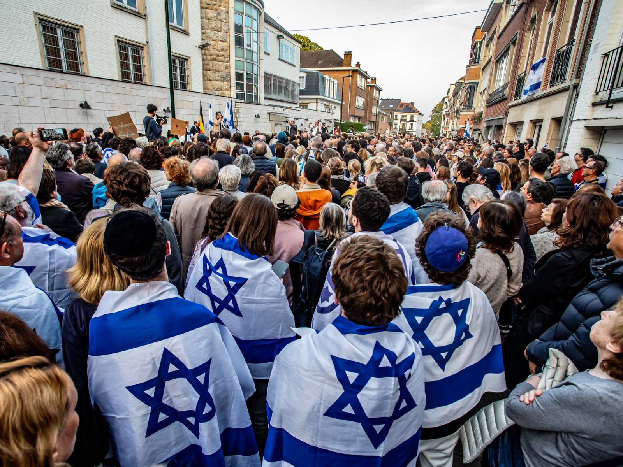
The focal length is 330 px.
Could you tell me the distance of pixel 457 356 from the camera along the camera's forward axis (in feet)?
6.64

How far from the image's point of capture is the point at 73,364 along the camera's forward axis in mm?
1637

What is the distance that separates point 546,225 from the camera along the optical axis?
3448 millimetres

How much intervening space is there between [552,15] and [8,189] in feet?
58.9

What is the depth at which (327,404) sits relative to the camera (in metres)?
1.51

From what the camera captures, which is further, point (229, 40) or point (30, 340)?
point (229, 40)

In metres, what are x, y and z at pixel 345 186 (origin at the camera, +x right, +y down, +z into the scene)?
(0.57, -0.79, 5.66)

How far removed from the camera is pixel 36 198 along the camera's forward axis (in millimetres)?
2989

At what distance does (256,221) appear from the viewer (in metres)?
2.49

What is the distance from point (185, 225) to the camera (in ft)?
12.0

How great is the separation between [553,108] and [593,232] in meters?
11.3

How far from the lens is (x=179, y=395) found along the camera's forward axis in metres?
1.67

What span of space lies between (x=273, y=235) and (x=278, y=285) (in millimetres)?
397

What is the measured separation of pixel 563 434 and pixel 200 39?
21.1 meters

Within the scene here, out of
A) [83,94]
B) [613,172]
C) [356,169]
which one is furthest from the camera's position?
[83,94]

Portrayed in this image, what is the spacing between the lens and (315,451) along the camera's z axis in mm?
1565

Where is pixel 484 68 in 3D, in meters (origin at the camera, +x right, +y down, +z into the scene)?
(15.85, -15.20, 31.04)

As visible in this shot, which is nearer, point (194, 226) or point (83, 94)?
point (194, 226)

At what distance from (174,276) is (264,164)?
3.74 m

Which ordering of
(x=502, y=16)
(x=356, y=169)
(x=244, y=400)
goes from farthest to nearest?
(x=502, y=16) > (x=356, y=169) > (x=244, y=400)

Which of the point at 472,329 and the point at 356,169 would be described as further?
the point at 356,169

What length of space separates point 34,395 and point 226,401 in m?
1.24

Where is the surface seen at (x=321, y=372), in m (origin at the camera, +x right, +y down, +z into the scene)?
(0.04, 0.63, 1.49)
